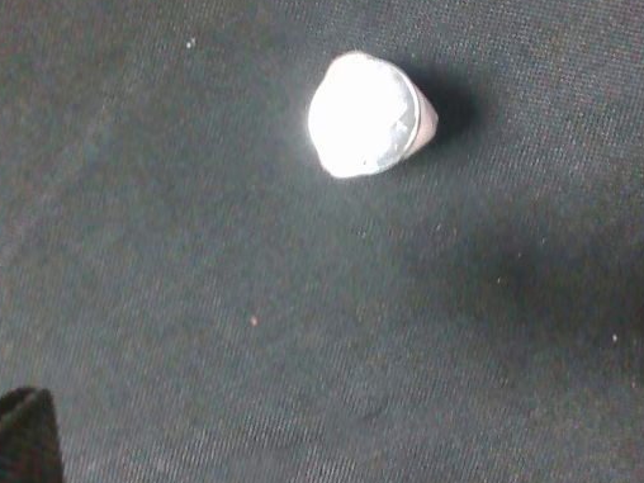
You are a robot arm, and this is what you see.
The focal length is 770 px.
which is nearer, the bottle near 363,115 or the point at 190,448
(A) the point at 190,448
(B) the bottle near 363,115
(B)
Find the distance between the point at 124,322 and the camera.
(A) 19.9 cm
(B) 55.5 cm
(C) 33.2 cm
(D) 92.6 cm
(C)
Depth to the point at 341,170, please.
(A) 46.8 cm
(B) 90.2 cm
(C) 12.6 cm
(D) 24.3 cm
(D)
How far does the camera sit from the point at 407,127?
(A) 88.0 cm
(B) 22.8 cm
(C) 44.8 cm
(B)
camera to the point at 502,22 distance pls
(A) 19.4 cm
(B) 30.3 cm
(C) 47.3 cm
(B)
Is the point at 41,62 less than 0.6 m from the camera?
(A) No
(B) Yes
(B)
